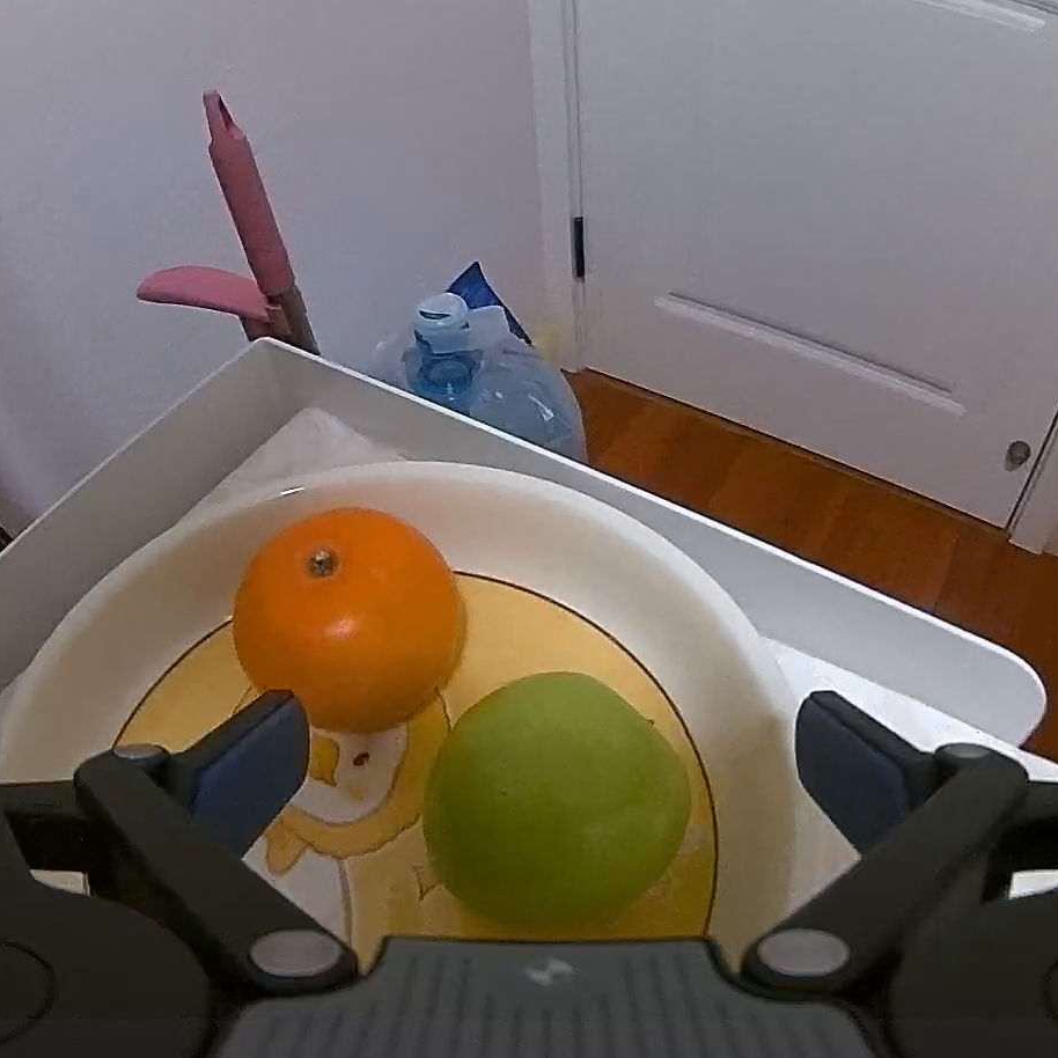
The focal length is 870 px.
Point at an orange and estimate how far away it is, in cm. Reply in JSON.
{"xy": [345, 609], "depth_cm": 19.6}
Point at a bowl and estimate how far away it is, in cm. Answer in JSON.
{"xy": [537, 536], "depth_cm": 23.6}
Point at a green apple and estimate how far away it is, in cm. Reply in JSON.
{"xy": [557, 798], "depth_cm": 15.7}
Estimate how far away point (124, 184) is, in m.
0.671
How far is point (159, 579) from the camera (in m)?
0.225
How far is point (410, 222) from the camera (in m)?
1.048
